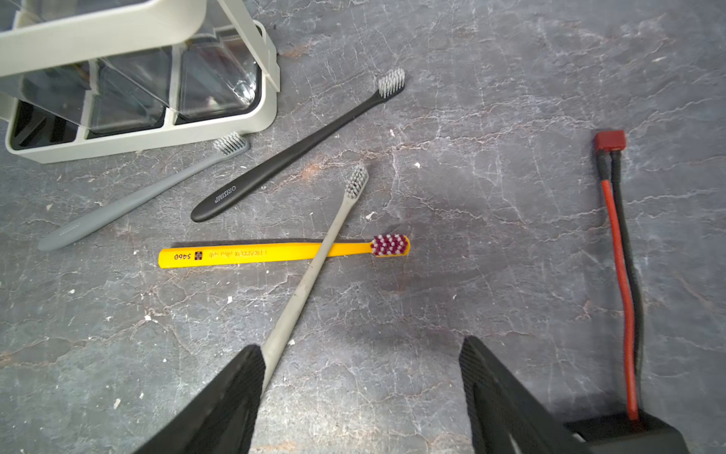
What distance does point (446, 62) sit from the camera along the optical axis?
0.195 metres

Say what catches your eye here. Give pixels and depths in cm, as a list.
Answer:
- dark grey toothbrush (137, 197): 20.0 cm
- yellow toothbrush (235, 254): 17.7 cm
- beige toothbrush (314, 267): 16.8 cm
- black toothbrush (299, 150): 19.2 cm

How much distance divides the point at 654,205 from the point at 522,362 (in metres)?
0.123

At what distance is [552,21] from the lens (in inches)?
7.49

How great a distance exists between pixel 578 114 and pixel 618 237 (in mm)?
82

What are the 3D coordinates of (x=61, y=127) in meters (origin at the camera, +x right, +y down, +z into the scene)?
(-0.252, -0.073, 0.215)

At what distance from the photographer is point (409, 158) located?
0.184 metres

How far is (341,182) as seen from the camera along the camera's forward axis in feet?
0.614

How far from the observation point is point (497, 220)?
0.168 meters

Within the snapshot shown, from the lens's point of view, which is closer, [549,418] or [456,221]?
[549,418]

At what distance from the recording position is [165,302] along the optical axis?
187mm

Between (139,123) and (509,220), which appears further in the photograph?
(139,123)

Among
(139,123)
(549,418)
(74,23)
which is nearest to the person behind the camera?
(549,418)

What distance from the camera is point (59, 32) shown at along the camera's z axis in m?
0.117

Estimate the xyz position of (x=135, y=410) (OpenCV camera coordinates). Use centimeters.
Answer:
(-15.2, 12.2, 17.4)

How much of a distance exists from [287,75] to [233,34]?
2.17 inches

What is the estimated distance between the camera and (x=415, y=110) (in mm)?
190

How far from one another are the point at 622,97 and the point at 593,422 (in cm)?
19.1
